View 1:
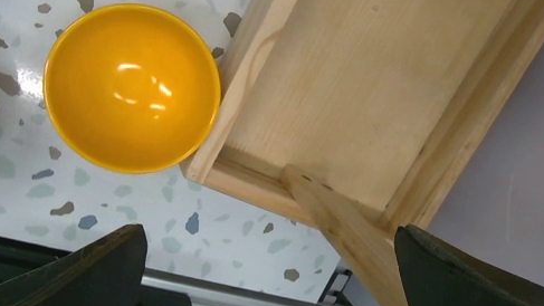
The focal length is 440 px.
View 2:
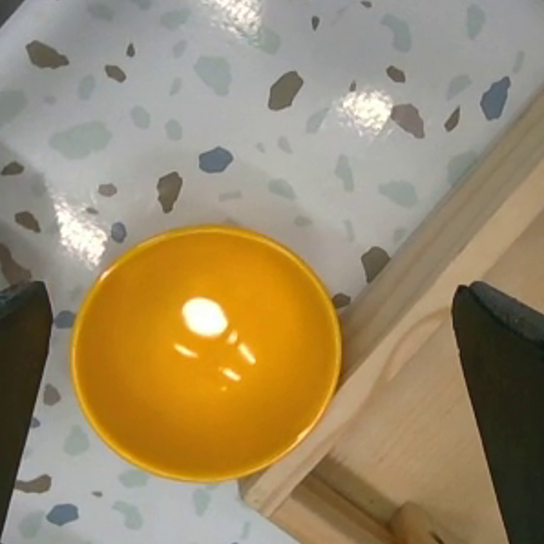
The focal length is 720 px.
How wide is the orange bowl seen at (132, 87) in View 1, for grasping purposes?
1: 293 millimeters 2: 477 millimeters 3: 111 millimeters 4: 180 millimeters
3
